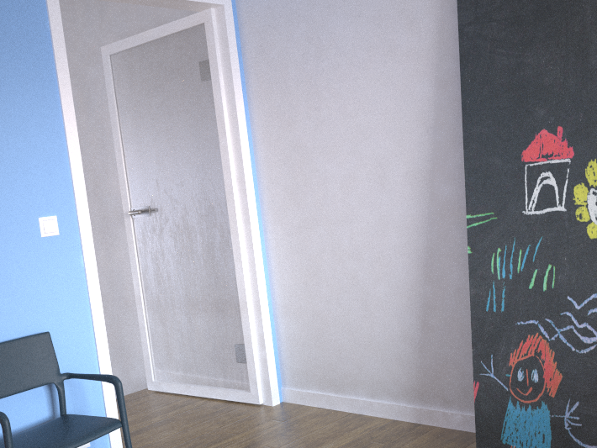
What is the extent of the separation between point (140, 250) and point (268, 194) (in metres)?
1.01

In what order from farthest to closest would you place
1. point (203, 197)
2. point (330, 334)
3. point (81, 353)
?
1. point (203, 197)
2. point (330, 334)
3. point (81, 353)

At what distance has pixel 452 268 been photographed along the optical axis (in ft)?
10.3

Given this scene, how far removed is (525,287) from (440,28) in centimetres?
110

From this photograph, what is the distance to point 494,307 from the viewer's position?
2.84 m

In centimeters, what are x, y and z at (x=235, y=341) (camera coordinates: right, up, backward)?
(-34, -63, -398)

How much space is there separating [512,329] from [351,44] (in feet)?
4.76

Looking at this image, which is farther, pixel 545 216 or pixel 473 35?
pixel 473 35

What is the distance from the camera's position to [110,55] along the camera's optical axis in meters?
4.36

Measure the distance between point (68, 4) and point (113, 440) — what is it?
301cm

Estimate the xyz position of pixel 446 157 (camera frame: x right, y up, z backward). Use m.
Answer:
(0.61, 0.27, -3.12)

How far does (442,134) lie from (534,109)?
46cm

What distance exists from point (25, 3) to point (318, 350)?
6.77 ft

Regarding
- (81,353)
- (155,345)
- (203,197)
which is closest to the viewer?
(81,353)

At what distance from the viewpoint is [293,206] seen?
3741 mm

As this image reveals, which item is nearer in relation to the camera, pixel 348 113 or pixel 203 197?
pixel 348 113

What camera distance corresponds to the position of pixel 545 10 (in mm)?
2700

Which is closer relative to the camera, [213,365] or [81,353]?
[81,353]

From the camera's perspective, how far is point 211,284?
4053 millimetres

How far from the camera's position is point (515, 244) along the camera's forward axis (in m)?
2.78

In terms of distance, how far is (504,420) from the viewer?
2.82 metres

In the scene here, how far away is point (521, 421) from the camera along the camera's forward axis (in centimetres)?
277

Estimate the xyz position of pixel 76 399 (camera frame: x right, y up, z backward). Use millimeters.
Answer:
(-930, -735, -3066)
